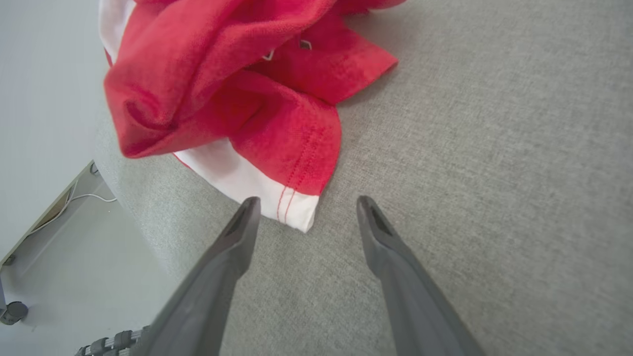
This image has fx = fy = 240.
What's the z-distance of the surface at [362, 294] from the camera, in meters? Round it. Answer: 0.10m
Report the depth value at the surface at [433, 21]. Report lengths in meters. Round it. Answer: 0.14m
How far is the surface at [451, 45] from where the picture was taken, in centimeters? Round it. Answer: 13cm
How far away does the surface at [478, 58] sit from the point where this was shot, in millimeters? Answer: 117mm
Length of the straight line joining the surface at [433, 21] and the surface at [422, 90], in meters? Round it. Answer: 0.05m
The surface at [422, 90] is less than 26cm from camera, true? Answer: yes
